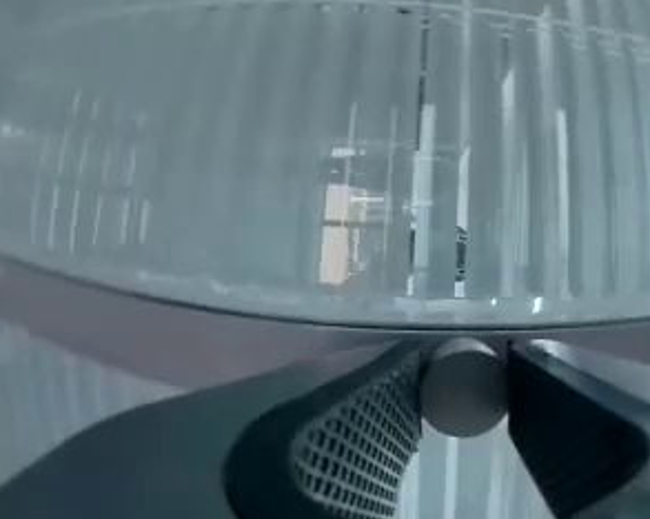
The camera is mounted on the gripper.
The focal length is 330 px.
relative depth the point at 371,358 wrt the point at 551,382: 24 mm
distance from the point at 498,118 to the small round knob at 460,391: 107 mm
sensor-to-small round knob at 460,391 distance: 112 mm
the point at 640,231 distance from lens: 97 mm
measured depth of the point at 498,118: 113 mm
